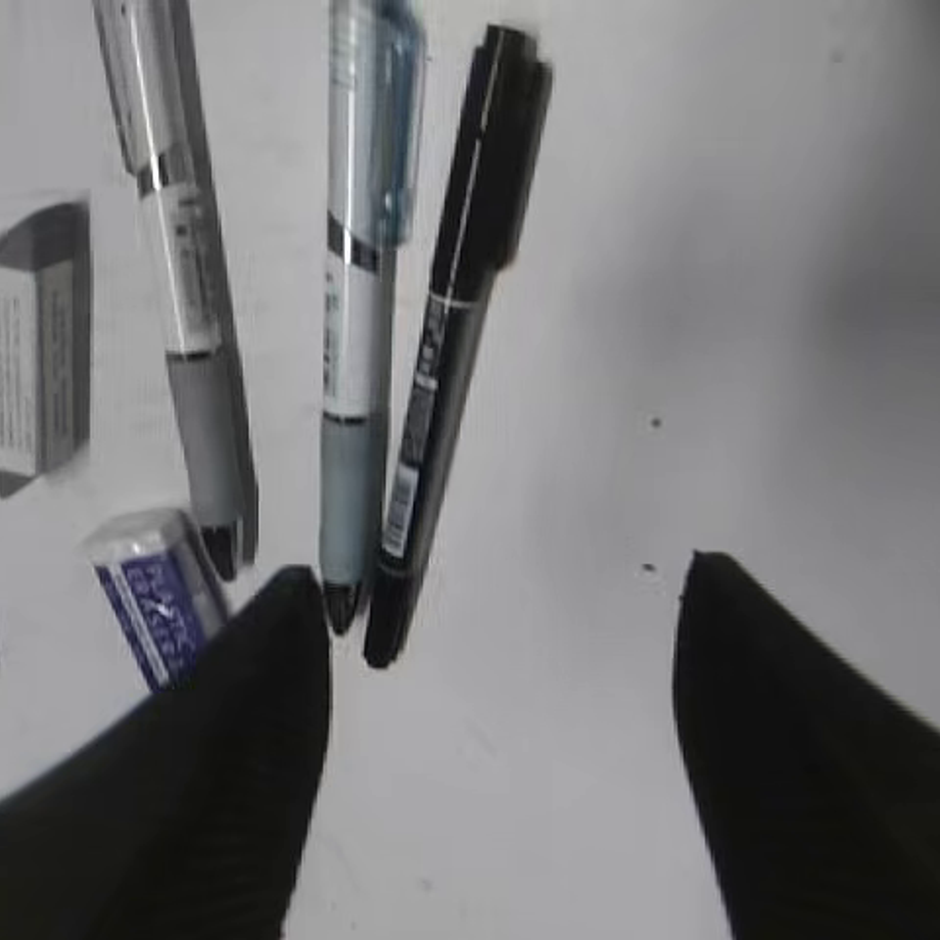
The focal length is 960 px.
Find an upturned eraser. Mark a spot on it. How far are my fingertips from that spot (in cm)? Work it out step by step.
Where the fingertips would meet: at (503, 636), depth ~ 12.1 cm
Upturned eraser: at (46, 343), depth ~ 19.4 cm
Forward = object depth - fingertip depth = 19.4 - 12.1 = 7.3 cm
Right of the fingertips ~ -9.3 cm
Down from the fingertips ~ -4.4 cm
Distance = sqrt(forward**2 + right**2 + down**2) = sqrt(7.3**2 + (-9.3)**2 + (-4.4)**2) = 12.6 cm
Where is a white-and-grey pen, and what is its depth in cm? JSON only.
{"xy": [187, 275], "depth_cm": 18.9}
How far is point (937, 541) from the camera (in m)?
0.20
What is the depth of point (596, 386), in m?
0.20
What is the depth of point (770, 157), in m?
0.17
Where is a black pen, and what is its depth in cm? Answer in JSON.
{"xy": [461, 316], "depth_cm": 18.6}
